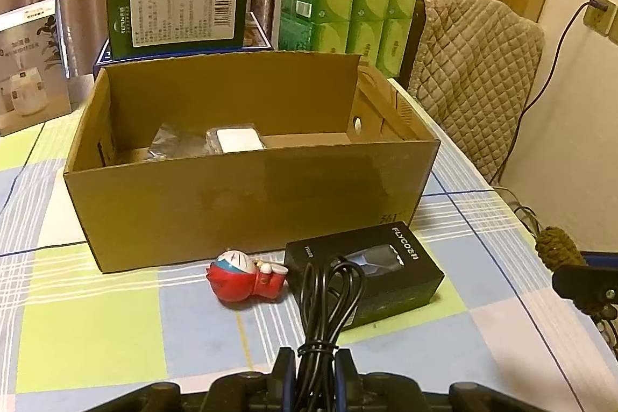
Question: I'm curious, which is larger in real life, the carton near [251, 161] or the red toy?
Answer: The carton.

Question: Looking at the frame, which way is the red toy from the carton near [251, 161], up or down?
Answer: Down.

